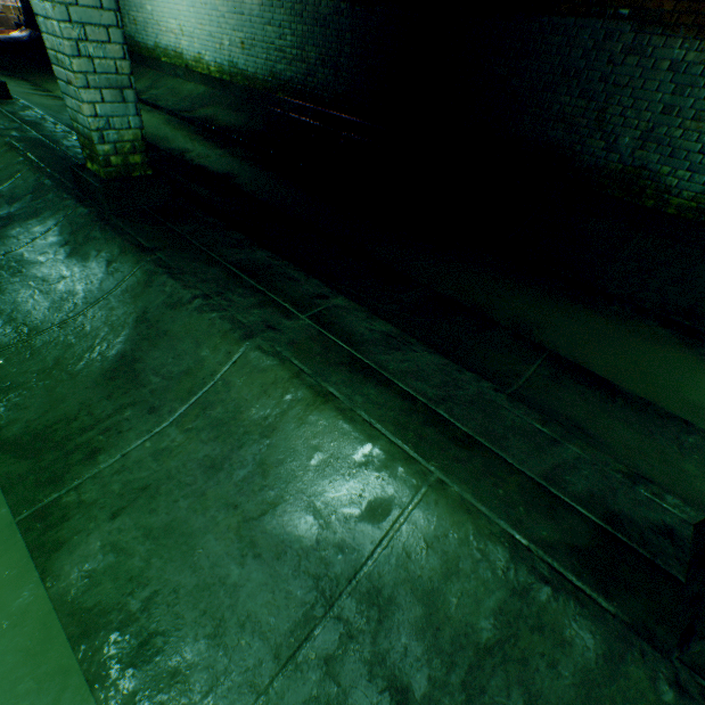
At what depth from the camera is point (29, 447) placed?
72.6 inches

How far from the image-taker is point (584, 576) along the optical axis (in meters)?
1.37

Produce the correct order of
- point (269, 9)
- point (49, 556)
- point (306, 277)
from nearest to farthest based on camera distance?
point (49, 556), point (306, 277), point (269, 9)

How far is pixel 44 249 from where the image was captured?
3.03 meters

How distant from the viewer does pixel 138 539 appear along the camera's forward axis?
1.58 m

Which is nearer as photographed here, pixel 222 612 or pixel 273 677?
pixel 273 677

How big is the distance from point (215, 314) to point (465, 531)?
1.83m

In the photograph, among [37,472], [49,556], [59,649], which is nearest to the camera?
[59,649]

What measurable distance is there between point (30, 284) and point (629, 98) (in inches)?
254

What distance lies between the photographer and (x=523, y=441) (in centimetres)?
183

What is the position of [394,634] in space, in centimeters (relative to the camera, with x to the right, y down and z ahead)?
(16, 106, 135)

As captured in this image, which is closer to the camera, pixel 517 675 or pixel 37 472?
pixel 517 675

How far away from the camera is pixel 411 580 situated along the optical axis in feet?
4.71

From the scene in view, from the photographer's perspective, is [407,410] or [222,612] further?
[407,410]

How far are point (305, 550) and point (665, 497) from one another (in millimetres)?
1662

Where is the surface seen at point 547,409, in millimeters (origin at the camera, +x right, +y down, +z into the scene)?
(1210, 358, 2271)

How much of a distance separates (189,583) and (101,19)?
370 cm

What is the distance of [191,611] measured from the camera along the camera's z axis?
1.41 m

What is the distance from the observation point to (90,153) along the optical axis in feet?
10.2

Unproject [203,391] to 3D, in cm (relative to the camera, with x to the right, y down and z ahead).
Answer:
(-85, 22, 206)

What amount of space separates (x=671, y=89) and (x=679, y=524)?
194 inches

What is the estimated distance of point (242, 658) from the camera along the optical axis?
51.9 inches

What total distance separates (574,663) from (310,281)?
2.43m
